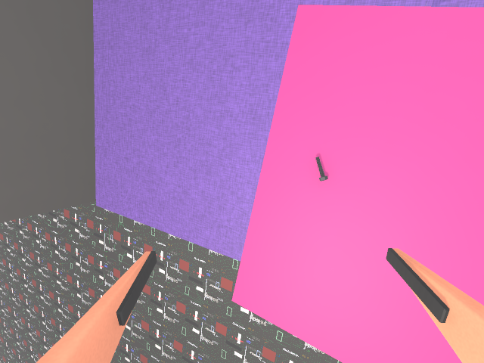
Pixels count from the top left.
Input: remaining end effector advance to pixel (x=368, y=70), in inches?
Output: 8.9 inches
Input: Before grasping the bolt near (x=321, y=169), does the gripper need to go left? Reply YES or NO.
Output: NO
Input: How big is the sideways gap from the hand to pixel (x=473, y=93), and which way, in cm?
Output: Right 21.6 centimeters
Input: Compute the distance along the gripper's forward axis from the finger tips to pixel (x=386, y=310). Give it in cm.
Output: 15.8 centimeters
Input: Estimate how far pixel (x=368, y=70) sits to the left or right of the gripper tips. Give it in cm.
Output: Right 13.0 centimeters
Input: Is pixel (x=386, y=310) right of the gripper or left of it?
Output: Right
